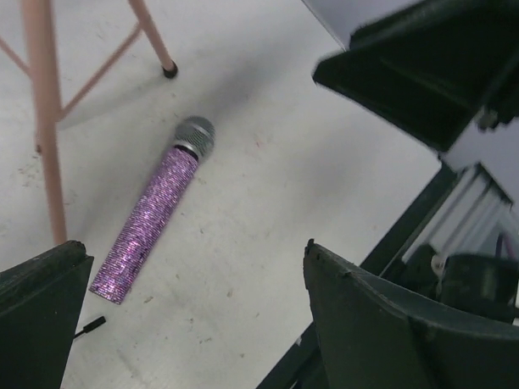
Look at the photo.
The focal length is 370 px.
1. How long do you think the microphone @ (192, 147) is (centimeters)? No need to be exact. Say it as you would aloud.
twenty-three centimetres
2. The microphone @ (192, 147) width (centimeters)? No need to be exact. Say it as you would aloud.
four centimetres
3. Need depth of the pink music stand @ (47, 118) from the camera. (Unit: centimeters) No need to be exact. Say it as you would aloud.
twenty-six centimetres
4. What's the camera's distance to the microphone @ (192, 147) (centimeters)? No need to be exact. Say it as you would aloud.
forty-three centimetres
